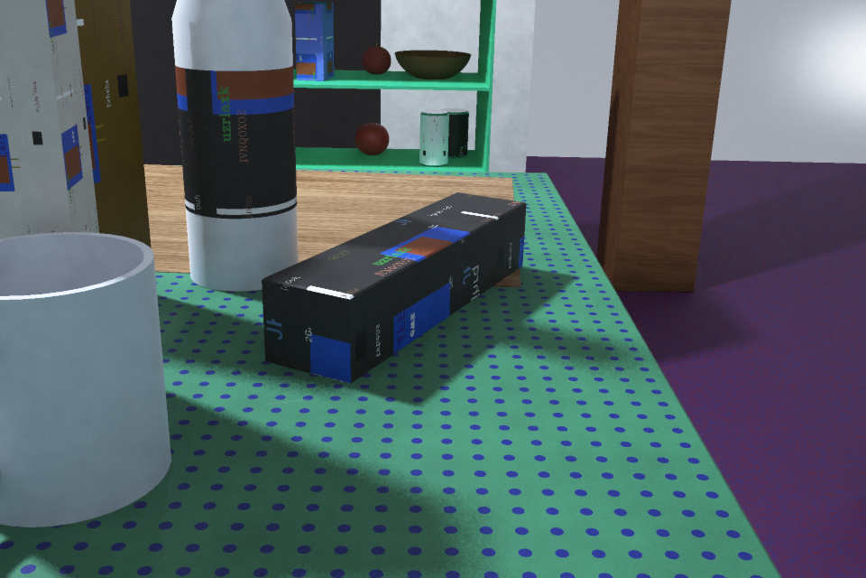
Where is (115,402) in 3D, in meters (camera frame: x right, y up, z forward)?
(-0.098, -0.035, 0.279)

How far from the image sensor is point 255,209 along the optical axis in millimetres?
468

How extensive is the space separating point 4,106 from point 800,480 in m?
1.922

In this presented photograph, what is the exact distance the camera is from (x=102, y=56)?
1.353 ft

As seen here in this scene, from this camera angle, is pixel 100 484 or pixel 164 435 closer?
pixel 100 484

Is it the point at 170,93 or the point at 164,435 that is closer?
the point at 164,435

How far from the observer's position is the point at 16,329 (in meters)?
0.257

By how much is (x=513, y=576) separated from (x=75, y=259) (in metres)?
0.185

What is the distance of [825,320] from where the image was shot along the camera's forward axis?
2.819m

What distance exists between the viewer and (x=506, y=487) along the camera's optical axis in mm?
307

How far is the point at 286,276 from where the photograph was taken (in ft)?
1.266

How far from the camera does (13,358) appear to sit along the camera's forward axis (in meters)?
0.260

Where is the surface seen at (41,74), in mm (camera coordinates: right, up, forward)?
(-134, 74, 309)

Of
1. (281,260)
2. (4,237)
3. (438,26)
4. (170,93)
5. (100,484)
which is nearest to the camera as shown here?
(100,484)

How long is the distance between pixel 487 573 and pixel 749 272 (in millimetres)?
3197

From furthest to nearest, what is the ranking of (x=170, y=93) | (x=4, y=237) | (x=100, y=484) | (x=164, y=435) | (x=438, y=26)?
(x=170, y=93) → (x=438, y=26) → (x=4, y=237) → (x=164, y=435) → (x=100, y=484)

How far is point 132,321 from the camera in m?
0.278

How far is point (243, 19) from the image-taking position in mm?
436

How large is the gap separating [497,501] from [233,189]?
0.239 metres

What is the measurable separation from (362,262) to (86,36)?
0.520 ft

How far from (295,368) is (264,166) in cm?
12.5

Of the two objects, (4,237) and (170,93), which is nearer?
(4,237)

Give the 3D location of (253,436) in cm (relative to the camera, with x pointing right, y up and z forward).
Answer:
(-6.7, -5.5, 33.5)
